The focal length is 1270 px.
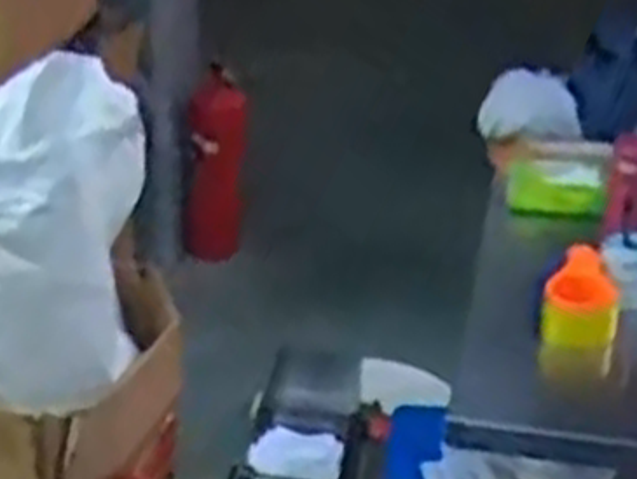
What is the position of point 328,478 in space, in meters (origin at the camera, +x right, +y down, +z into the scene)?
(0.013, 0.300, 1.593)

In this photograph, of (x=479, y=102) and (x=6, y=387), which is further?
(x=479, y=102)

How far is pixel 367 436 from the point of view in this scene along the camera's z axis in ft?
5.637

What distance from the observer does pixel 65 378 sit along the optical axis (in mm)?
1510

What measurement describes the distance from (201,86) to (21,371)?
145.9 cm

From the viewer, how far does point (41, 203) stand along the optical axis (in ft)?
4.487

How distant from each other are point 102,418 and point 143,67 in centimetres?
137.1

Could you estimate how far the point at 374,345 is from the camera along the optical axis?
2.811 meters

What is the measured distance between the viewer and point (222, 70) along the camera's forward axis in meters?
2.774

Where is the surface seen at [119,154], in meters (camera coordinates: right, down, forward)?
(-0.242, -0.103, 1.542)

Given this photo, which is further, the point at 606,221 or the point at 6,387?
the point at 606,221

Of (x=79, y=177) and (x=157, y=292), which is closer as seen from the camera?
(x=79, y=177)

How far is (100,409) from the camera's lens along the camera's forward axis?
4.910 feet

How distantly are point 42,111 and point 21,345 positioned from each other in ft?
1.177

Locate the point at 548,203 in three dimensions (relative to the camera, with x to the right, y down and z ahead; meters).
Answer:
(0.322, -0.049, 1.822)

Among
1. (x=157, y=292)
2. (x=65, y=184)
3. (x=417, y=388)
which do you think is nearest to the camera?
(x=65, y=184)

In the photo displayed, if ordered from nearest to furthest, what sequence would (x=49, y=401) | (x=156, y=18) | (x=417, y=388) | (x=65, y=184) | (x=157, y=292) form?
(x=65, y=184) → (x=49, y=401) → (x=157, y=292) → (x=417, y=388) → (x=156, y=18)

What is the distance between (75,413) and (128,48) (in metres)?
1.401

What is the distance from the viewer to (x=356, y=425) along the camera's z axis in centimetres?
173.0

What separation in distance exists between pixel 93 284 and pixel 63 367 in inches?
4.44

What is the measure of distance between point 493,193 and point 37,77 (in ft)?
2.576

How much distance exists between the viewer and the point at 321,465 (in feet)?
5.314

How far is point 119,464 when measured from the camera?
154.5 cm
